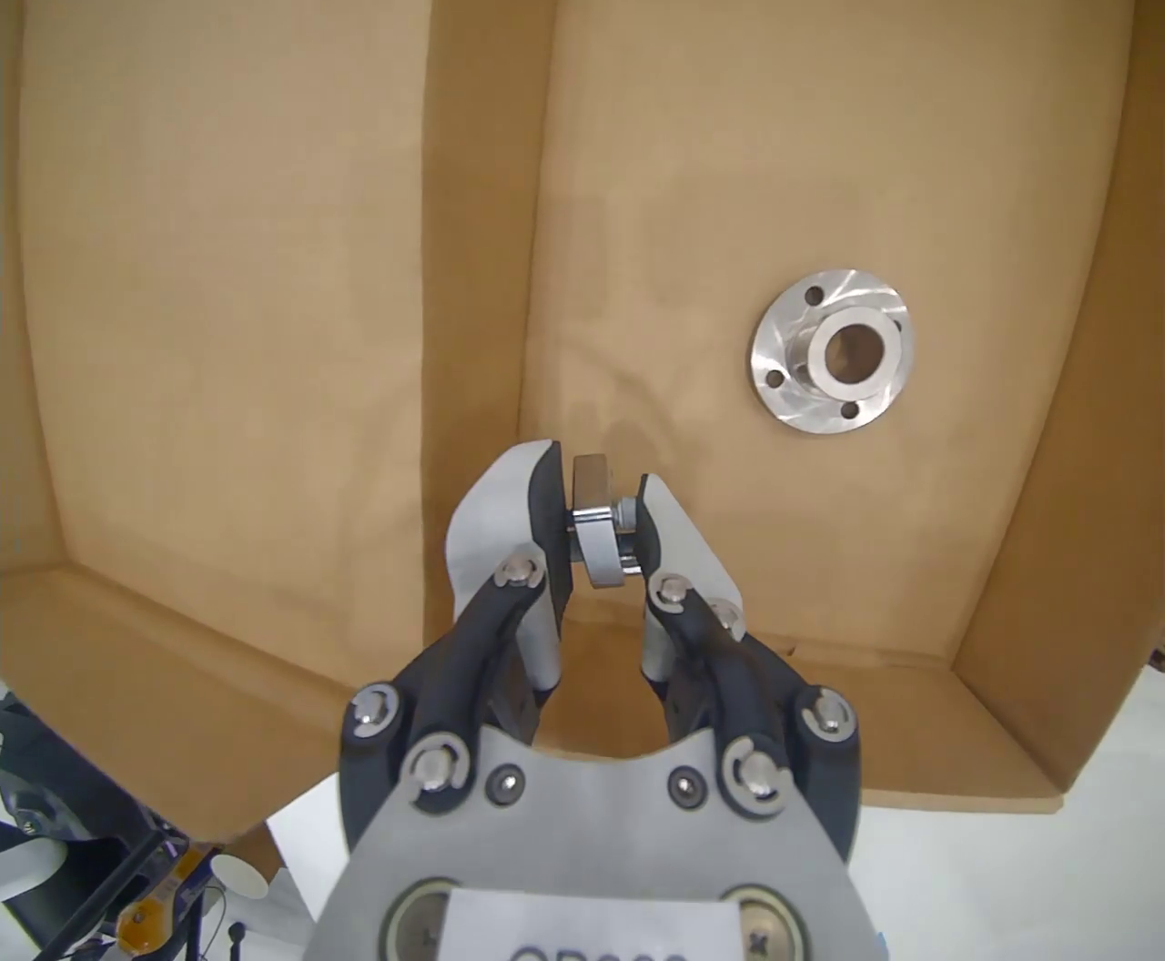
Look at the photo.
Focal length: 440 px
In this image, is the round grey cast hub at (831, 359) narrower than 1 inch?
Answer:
No
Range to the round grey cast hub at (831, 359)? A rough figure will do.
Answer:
I'd estimate 16 centimeters.
